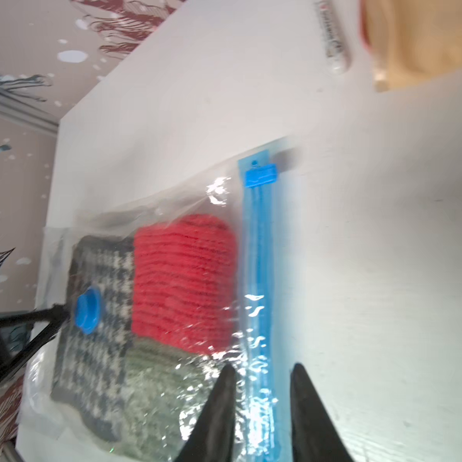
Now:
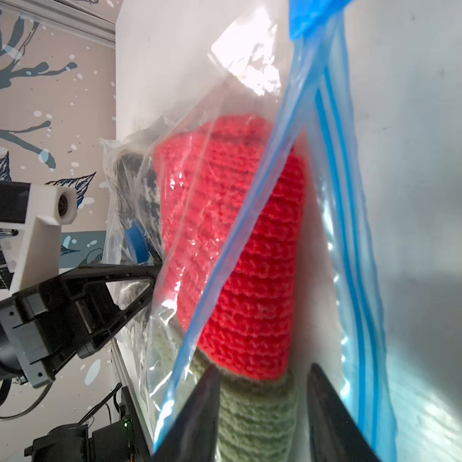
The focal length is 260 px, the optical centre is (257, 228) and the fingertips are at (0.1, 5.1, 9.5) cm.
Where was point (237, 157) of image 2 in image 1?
[210, 241]
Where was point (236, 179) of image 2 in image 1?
[209, 256]
